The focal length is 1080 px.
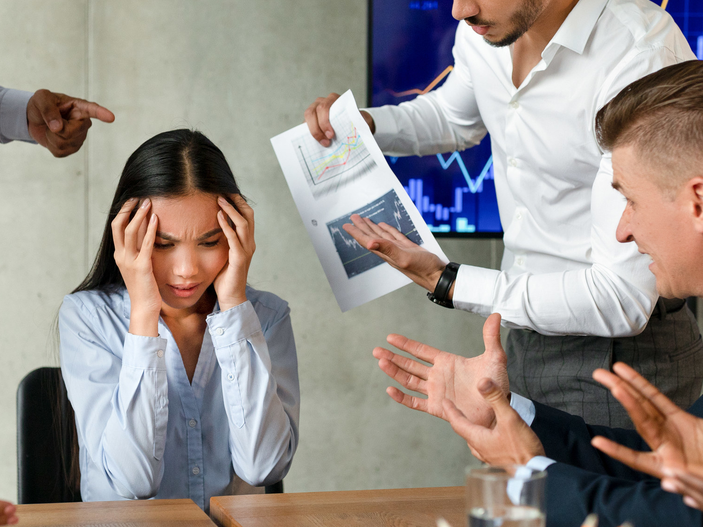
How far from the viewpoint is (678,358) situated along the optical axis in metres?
2.53

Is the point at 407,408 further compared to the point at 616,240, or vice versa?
the point at 407,408

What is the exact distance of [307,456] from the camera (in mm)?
3638

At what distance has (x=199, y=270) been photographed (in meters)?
2.30

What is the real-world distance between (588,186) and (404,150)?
0.54 meters

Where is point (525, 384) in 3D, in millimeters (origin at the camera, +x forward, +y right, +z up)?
(2657, 415, -291)

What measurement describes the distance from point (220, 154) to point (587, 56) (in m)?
0.84

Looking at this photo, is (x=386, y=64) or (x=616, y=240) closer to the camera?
(x=616, y=240)

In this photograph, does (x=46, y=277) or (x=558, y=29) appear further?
(x=46, y=277)

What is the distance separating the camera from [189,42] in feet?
11.4

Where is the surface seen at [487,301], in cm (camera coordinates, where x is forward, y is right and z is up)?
(237, 29, -8)

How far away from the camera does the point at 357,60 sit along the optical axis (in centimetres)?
358

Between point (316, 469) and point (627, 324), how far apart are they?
1.60 meters

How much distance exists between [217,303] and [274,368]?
0.70 ft

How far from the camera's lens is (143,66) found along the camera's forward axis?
11.3ft

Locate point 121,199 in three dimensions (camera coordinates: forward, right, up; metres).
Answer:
(2.40, -0.52, 0.14)

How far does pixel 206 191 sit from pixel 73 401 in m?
0.54

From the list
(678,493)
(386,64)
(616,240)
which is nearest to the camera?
(678,493)

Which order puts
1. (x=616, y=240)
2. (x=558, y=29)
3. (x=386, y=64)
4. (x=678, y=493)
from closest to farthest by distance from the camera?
(x=678, y=493), (x=616, y=240), (x=558, y=29), (x=386, y=64)

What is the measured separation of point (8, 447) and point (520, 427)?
234 centimetres

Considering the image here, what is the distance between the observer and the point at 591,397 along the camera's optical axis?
2.51 m

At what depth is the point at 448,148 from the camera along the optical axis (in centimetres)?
295

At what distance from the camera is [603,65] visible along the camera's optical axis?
2.44 metres
